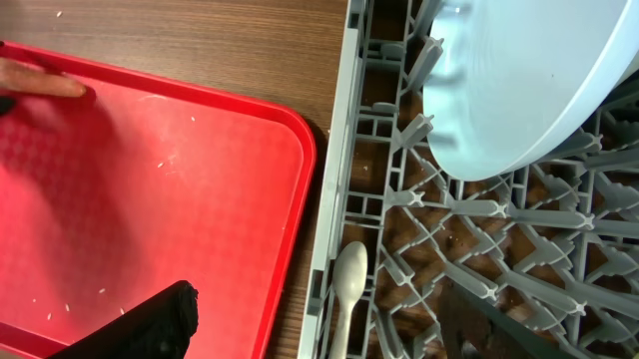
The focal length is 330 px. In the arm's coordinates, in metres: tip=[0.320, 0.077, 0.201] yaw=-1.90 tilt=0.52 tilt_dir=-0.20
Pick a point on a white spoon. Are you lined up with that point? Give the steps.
White spoon: at (351, 263)
Spot straight below the gripper: (329, 248)
Offset right in the picture ≈ 0.017 m
Offset up in the picture ≈ -0.022 m
Picture right, in the arm's axes = (cos(yaw), sin(yaw)) = (cos(-1.90), sin(-1.90)) = (-0.323, -0.946)
Picture up, in the arm's axes = (-sin(yaw), cos(yaw)) = (0.946, -0.323)
Move = offset right * picture right + offset up * picture up = 0.017 * (-0.323, -0.946) + (-0.022) * (0.946, -0.323) = (-0.026, -0.009) m
New position = tip + move = (0.320, 0.077) + (-0.026, -0.009) = (0.294, 0.068) m
Distance to move = sqrt((-0.026)^2 + (-0.009)^2) = 0.028 m
Lined up (within 0.02 m)? 0.028 >= 0.02, so no
